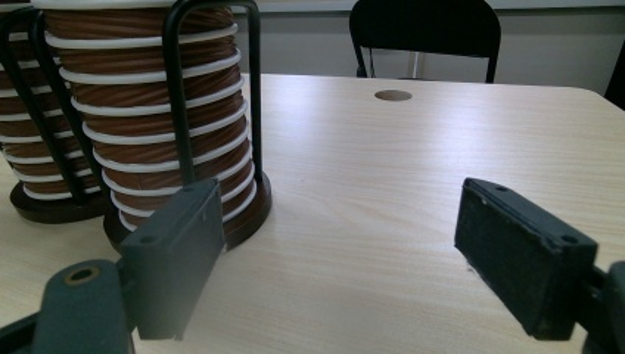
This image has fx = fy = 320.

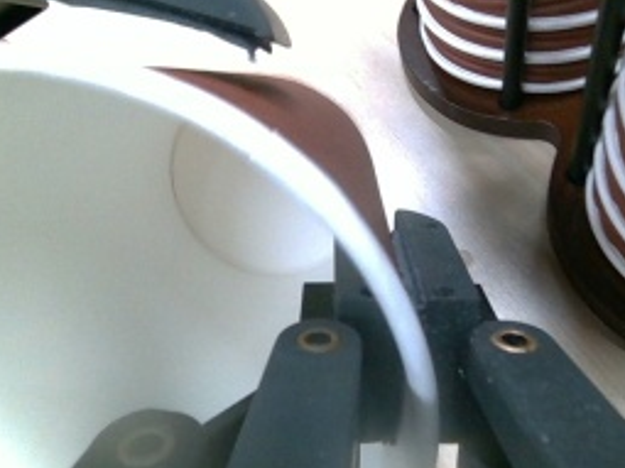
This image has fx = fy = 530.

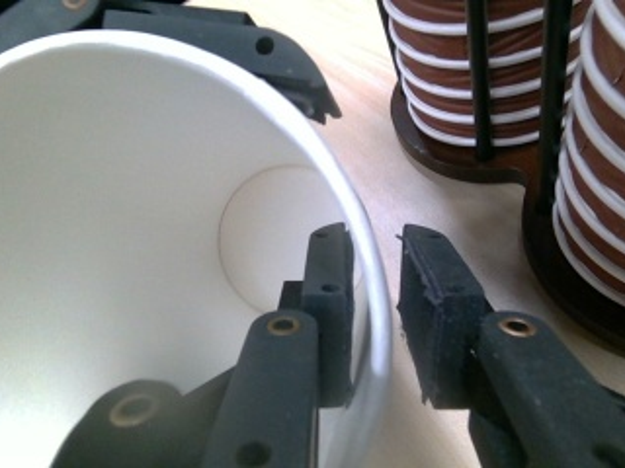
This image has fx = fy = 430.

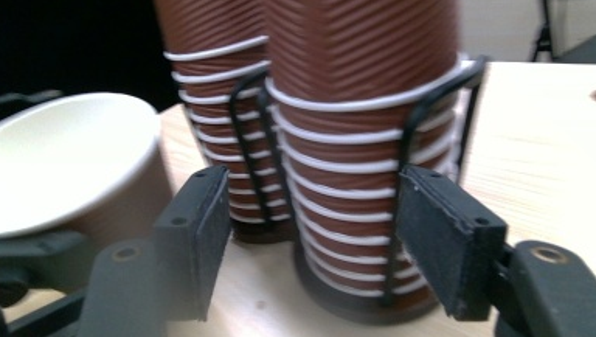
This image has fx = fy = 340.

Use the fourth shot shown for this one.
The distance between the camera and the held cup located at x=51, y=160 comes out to 16.7 cm.
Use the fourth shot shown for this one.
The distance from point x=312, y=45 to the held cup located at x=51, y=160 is 14.5 cm.
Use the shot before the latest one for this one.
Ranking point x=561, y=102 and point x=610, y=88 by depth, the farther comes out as point x=561, y=102.
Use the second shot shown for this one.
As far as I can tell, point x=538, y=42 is 16.6 cm from the camera.
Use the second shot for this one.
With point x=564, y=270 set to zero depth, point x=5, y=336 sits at -4.1 cm.
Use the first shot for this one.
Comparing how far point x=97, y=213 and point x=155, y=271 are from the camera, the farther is point x=97, y=213.
